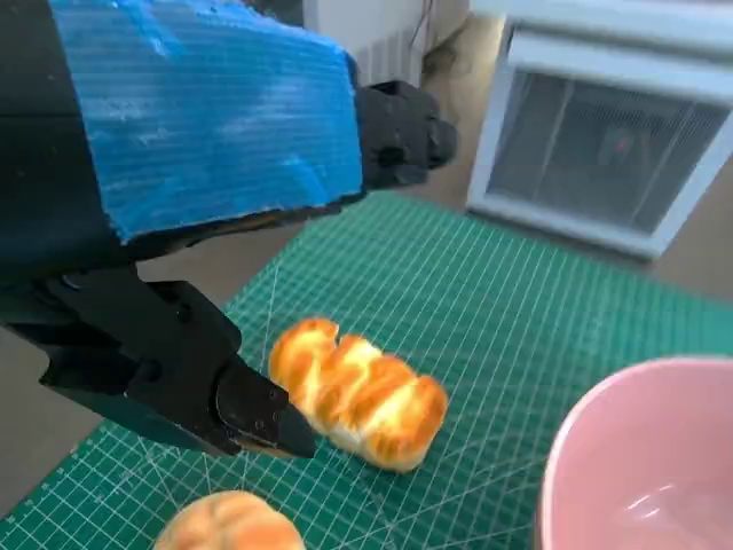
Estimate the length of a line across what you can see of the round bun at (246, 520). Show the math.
Physical span ≈ 5.7 cm
Edge pixels: (170, 520), (290, 520)
Span in the image = 290 - 170 = 120 px
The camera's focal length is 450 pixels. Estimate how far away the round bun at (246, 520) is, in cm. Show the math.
Depth = focal length × physical span / span in the image = 450 × 5.7 / 120 = 21.4 cm
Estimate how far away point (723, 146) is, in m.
1.145
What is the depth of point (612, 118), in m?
1.228
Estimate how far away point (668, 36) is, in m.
0.883
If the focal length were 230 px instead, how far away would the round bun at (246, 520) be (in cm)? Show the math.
Depth = focal length × physical span / span in the image = 230 × 5.7 / 120 = 10.9 cm
